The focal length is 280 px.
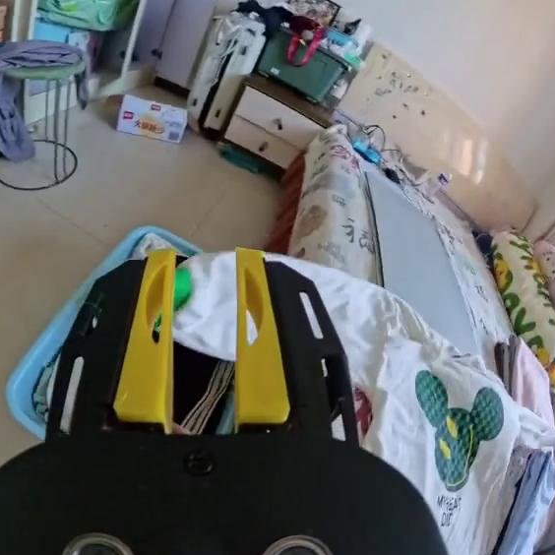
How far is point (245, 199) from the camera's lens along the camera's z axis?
143.2 centimetres

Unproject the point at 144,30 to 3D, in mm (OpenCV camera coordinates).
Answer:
(-933, -1950, 1429)

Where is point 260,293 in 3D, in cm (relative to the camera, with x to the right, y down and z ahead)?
(-0.6, 0.6, 9.8)

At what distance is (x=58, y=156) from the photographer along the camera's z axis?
897mm

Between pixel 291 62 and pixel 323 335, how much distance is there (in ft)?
5.849

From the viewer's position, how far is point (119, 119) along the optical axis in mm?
1165

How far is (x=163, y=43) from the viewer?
152.7cm

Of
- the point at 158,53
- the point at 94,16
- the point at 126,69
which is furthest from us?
the point at 158,53

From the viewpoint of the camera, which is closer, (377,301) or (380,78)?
(377,301)

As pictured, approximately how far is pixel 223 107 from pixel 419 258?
4.488 feet

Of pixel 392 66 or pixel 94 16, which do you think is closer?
pixel 94 16

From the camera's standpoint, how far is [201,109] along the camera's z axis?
147.9 centimetres

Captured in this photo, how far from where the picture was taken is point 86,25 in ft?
2.616

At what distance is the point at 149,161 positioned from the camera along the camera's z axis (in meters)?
1.206

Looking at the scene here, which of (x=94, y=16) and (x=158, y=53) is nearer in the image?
(x=94, y=16)

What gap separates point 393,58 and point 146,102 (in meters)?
1.662

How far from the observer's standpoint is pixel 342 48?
1.295 metres

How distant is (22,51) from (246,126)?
1.222 metres

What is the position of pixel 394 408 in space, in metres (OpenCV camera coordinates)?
(0.206, 0.222, 0.435)

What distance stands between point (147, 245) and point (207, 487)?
26.03 inches

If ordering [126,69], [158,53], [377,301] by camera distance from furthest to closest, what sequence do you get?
1. [158,53]
2. [126,69]
3. [377,301]

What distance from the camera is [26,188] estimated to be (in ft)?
2.398

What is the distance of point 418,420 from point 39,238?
1.144 metres
